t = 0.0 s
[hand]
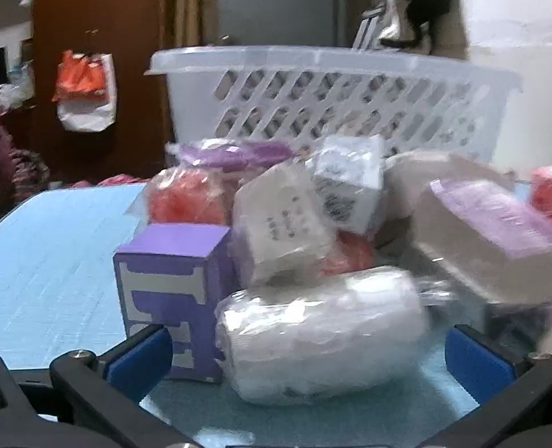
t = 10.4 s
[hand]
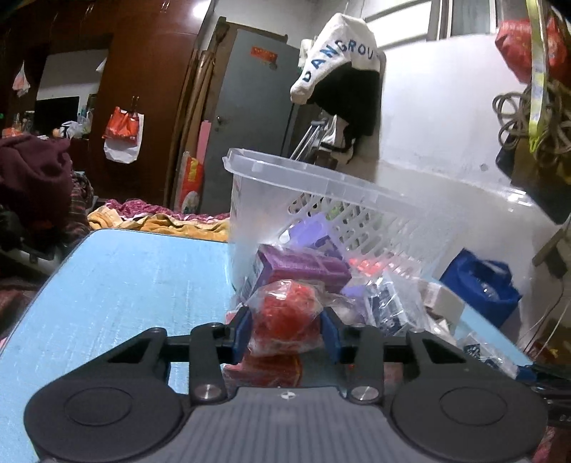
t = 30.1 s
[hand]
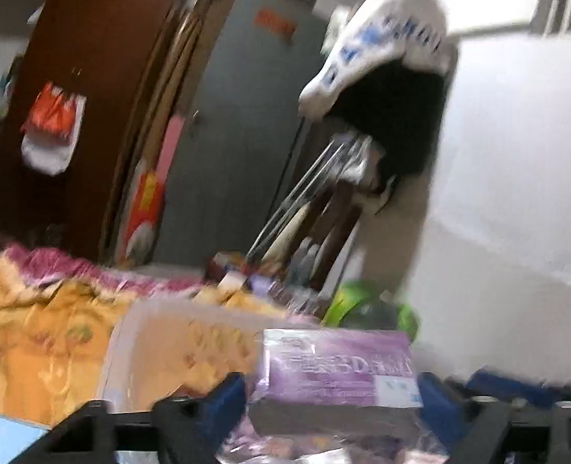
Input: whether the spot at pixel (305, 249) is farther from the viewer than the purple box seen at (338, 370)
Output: Yep
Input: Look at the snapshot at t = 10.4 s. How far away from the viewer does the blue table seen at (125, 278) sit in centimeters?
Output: 22.0cm
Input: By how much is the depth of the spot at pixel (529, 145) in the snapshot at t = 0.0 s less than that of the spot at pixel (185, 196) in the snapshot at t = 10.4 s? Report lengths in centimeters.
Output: 137.4cm
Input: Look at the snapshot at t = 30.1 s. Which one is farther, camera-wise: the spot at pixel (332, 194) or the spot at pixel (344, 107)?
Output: The spot at pixel (332, 194)
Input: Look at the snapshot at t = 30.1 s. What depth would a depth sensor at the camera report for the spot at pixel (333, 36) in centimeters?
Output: 149.2cm
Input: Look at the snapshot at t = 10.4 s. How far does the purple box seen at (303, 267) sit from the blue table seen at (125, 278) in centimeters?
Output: 17.2cm
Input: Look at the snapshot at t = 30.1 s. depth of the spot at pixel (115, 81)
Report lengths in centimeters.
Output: 186.8cm
